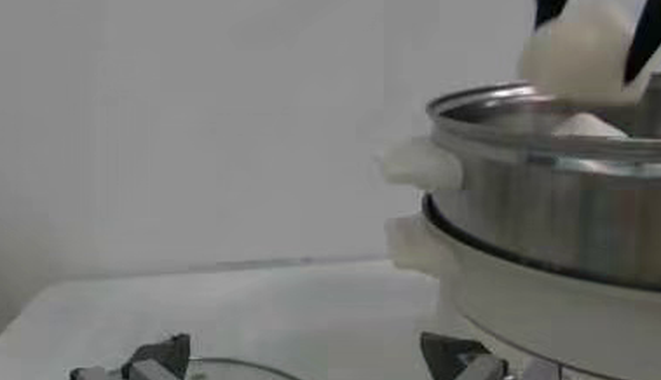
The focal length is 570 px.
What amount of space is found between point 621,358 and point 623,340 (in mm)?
10

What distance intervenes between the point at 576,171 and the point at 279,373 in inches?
11.66

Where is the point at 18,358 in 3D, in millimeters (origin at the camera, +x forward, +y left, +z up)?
(517, 300, -161)

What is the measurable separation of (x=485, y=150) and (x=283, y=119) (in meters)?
0.373

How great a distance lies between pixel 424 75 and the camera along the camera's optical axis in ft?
2.197

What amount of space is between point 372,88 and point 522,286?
15.30 inches

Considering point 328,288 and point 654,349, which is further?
point 328,288

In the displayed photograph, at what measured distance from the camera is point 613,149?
0.275 m

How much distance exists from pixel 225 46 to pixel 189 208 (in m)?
0.196

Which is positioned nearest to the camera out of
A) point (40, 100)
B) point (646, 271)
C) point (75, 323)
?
point (646, 271)

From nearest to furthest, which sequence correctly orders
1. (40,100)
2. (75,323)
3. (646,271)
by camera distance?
(646,271)
(75,323)
(40,100)

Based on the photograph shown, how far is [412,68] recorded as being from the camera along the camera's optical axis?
666mm

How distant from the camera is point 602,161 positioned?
27.9 centimetres

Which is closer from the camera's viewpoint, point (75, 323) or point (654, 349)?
point (654, 349)

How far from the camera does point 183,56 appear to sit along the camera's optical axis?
0.640 meters

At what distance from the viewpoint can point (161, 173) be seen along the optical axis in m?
0.672

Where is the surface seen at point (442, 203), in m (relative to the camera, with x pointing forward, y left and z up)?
(0.385, -0.072, -0.009)

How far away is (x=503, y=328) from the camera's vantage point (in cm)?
34.5

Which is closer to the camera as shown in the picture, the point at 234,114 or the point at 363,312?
the point at 363,312

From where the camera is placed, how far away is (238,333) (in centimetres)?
55.1

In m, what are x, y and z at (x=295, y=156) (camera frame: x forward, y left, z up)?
(0.680, 0.043, 0.040)

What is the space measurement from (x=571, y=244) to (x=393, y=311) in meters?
0.306

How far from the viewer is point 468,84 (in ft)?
2.221
